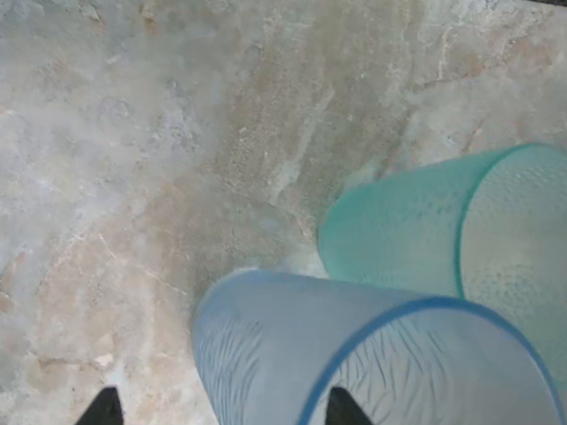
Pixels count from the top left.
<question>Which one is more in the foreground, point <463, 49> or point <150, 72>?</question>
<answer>point <150, 72></answer>
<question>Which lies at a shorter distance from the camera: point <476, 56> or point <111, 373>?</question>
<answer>point <111, 373></answer>
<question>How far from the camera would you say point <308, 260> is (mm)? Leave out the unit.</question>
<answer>255</answer>
